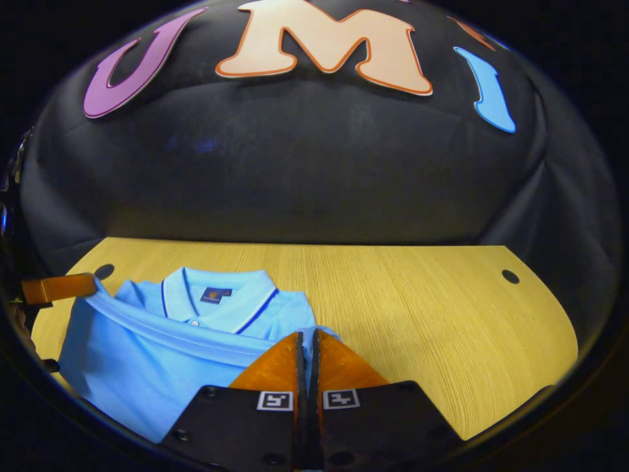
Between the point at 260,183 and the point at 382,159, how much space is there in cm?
20.0

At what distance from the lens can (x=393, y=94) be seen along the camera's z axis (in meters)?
0.248

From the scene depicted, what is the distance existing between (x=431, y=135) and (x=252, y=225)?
0.366m

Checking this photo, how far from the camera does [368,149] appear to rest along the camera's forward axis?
296 millimetres

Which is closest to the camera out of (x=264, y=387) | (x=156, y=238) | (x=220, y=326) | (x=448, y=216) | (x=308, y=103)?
(x=264, y=387)

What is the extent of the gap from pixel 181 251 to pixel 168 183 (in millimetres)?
138

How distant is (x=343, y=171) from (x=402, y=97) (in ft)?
0.620

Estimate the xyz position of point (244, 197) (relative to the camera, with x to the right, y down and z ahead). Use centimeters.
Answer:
(-11.0, -7.0, 31.6)

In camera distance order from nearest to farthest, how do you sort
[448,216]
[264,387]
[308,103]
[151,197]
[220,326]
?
[264,387], [220,326], [308,103], [151,197], [448,216]

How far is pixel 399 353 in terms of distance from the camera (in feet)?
0.570

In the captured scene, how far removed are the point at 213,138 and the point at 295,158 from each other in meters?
0.130

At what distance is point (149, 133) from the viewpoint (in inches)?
8.63

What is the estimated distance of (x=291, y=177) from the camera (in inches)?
12.13

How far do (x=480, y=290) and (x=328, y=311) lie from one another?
26.1 centimetres

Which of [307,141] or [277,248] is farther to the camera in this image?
[277,248]

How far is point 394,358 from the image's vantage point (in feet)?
0.555

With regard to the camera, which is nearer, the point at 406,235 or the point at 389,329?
the point at 389,329

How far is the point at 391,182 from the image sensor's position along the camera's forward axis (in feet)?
1.077

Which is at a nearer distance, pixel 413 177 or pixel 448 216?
pixel 413 177

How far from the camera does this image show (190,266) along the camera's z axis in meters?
0.295

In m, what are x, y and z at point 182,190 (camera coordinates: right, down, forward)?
(-0.217, -0.087, 0.290)

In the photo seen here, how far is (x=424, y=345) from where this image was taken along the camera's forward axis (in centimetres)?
18.0

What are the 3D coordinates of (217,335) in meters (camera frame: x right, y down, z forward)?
(-0.098, 0.115, 0.175)
